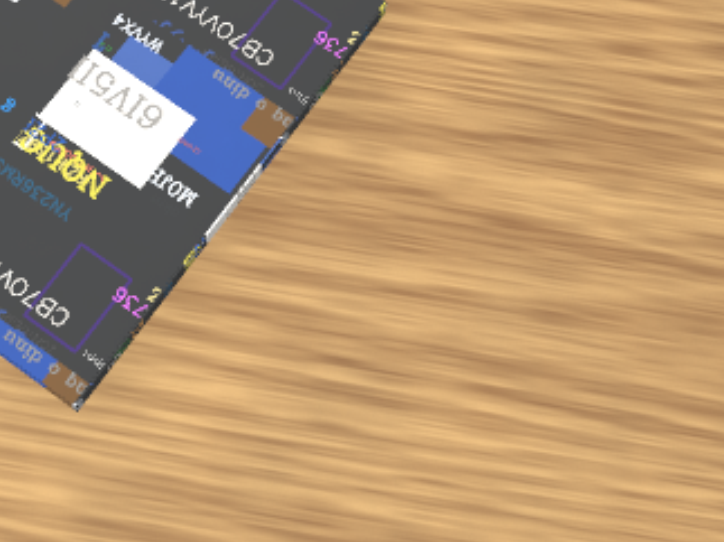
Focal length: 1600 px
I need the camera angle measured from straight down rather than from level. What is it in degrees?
17
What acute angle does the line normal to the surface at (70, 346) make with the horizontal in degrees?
90
